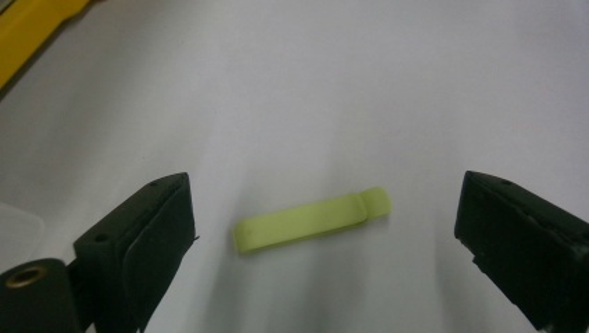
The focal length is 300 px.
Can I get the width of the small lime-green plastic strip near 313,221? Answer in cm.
Probably around 1.4 centimeters.

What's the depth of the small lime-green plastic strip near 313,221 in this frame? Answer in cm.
13.1 centimeters, roughly.

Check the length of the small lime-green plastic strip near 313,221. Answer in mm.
Best guess, 74 millimeters.

